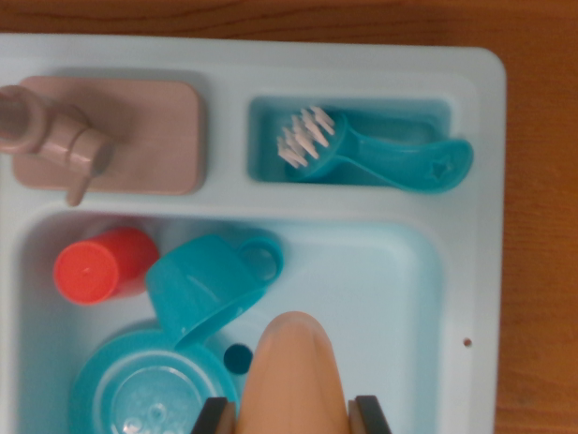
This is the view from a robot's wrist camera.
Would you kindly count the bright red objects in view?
There is one bright red object.
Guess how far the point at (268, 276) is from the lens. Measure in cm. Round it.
About 32 cm
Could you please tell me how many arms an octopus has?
Eight arms
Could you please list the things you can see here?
I can see a toy sink with a tap, a brush, a cup with a handle, a round dish, a red cylindrical object and a rounded orange-brown object near the gripper.
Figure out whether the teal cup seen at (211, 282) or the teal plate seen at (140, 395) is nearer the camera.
The teal cup
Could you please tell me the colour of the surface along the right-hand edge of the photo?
Brown
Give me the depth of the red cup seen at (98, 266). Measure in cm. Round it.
About 28 cm
